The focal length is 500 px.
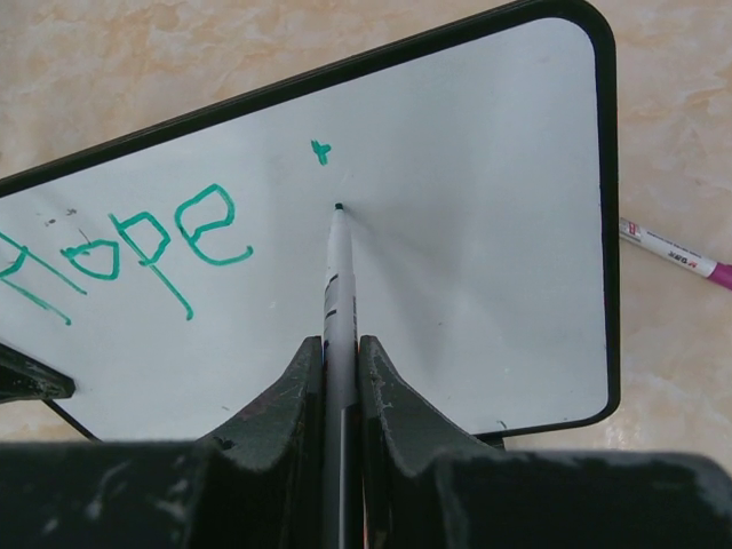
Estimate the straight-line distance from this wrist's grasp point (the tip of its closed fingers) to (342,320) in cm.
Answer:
1.3

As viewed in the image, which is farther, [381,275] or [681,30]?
[681,30]

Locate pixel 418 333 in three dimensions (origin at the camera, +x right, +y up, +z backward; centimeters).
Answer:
(2.5, -2.8, -23.5)

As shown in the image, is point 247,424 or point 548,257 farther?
point 548,257

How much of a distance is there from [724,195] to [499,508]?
332 millimetres

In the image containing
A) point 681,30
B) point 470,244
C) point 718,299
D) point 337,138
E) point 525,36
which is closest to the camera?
point 525,36

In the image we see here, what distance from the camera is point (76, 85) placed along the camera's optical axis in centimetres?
43.4

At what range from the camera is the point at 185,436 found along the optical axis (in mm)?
287

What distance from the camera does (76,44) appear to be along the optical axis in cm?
44.4

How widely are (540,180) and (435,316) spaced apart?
0.08 meters

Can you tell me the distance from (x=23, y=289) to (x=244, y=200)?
0.12m

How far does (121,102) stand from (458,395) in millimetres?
367

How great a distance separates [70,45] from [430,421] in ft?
1.69

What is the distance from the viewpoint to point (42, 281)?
22.0 cm

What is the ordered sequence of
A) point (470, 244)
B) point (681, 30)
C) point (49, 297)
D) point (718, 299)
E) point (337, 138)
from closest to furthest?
point (337, 138)
point (470, 244)
point (49, 297)
point (718, 299)
point (681, 30)

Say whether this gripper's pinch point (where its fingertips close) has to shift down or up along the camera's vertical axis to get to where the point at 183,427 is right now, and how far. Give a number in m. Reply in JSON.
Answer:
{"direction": "down", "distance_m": 0.067}

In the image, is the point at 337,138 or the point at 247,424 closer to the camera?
the point at 247,424

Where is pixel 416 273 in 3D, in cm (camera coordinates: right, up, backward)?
(2.2, 0.0, -21.3)

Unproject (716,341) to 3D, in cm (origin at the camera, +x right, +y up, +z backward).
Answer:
(19.6, -3.8, -27.6)

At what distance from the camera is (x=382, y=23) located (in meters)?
0.37

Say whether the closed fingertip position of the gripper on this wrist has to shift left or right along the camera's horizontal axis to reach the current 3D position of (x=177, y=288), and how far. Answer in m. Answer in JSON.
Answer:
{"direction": "left", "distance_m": 0.078}

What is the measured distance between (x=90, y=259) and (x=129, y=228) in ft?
0.09

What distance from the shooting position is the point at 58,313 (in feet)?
0.76

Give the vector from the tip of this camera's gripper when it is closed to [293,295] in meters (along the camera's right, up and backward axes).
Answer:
(-0.026, 0.012, -0.074)

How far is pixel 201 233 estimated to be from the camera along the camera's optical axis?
0.20 m

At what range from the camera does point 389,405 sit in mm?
89

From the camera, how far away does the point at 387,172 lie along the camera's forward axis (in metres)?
0.18
